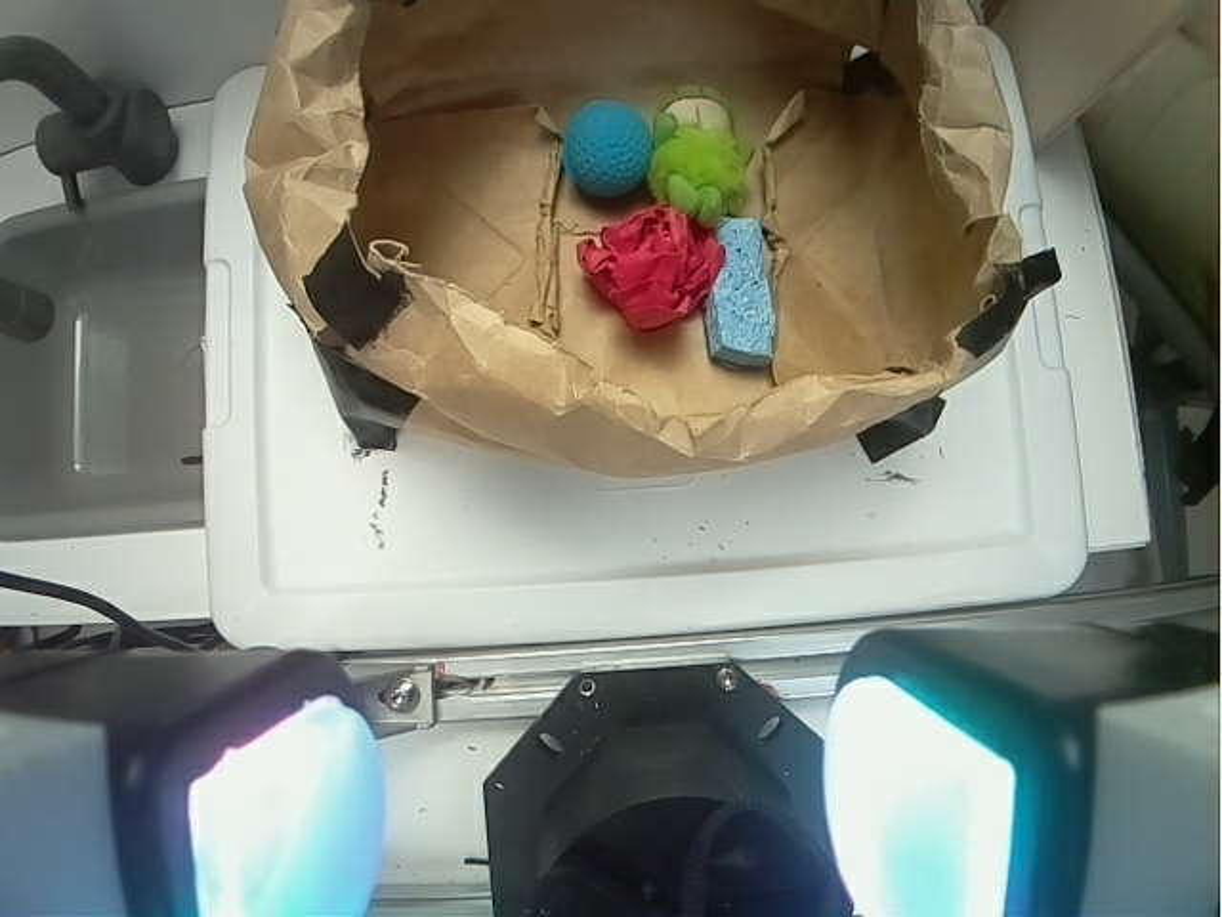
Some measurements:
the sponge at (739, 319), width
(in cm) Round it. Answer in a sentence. For the sponge at (739, 319), the width is 3 cm.
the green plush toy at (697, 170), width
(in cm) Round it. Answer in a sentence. The green plush toy at (697, 170) is roughly 4 cm across.
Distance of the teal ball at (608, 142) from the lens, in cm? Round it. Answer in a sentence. The distance from the camera to the teal ball at (608, 142) is 27 cm.
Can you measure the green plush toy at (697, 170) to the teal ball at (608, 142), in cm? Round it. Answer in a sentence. The green plush toy at (697, 170) and the teal ball at (608, 142) are 4 cm apart.
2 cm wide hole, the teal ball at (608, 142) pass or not Nope
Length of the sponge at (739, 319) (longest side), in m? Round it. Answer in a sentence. Measured end to end, the sponge at (739, 319) is approximately 0.07 m.
